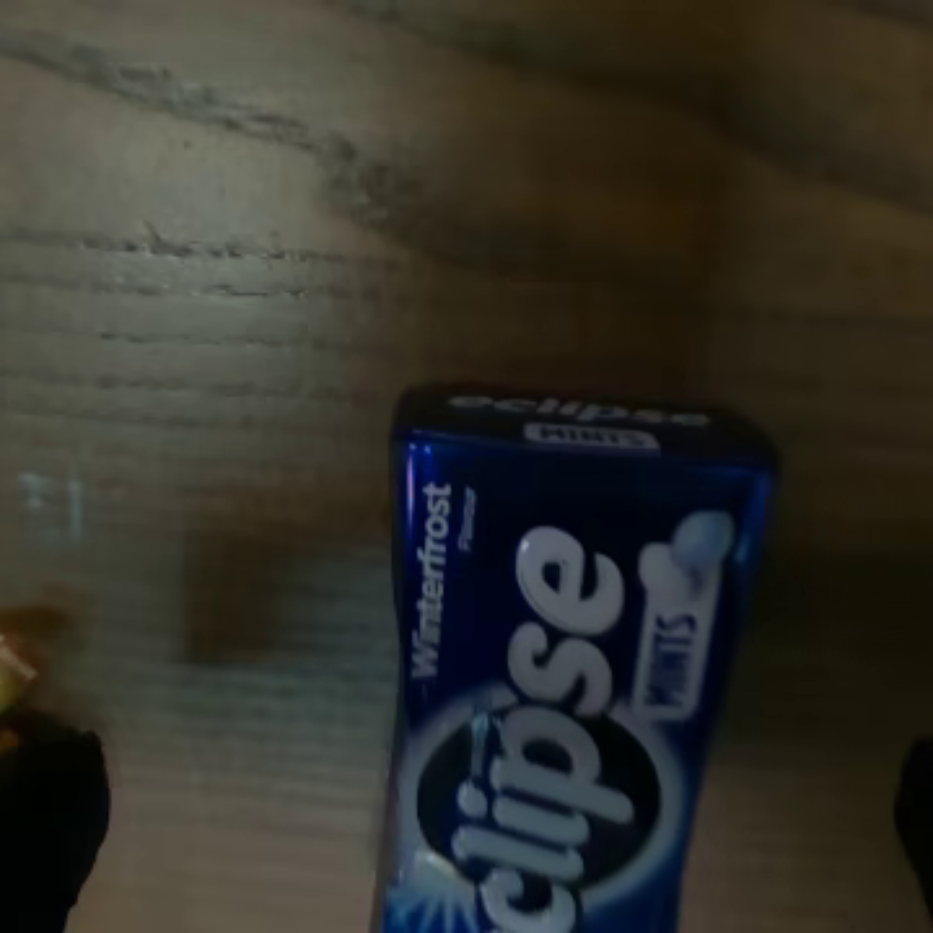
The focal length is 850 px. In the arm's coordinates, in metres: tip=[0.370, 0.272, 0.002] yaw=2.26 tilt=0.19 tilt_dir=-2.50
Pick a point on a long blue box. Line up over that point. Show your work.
Long blue box: pixel (568, 701)
Spot straight below the gripper: (514, 735)
Error right in the image ≈ 0.005 m
Error up in the image ≈ 0.013 m
Image right, in the arm's axes = (cos(yaw), sin(yaw)) = (cos(2.26), sin(2.26)) = (-0.636, 0.772)
Image up, in the arm's axes = (-sin(yaw), cos(yaw)) = (-0.772, -0.636)
Move = error right × image right + error up × image up = 0.005 × (-0.636, 0.772) + 0.013 × (-0.772, -0.636) = (-0.013, -0.004) m
New position = tip + move = (0.370, 0.272) + (-0.013, -0.004) = (0.357, 0.268) m
Distance to move = √((-0.013)² + (-0.004)²) = 0.014 m
Lined up before the move (within 0.02 m)? 0.014 < 0.02, so yes
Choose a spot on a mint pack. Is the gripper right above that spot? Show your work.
Mint pack: pixel (517, 869)
Spot straight below the gripper: (514, 735)
Error right in the image ≈ 0.001 m
Error up in the image ≈ -0.007 m
Image right, in the arm's axes = (cos(yaw), sin(yaw)) = (cos(2.26), sin(2.26)) = (-0.636, 0.772)
Image up, in the arm's axes = (-sin(yaw), cos(yaw)) = (-0.772, -0.636)
Move = error right × image right + error up × image up = 0.001 × (-0.636, 0.772) + (-0.007) × (-0.772, -0.636) = (0.005, 0.005) m
New position = tip + move = (0.370, 0.272) + (0.005, 0.005) = (0.375, 0.277) m
Distance to move = √(0.005² + 0.005²) = 0.007 m
Lined up (within 0.02 m)? 0.007 < 0.02, so yes
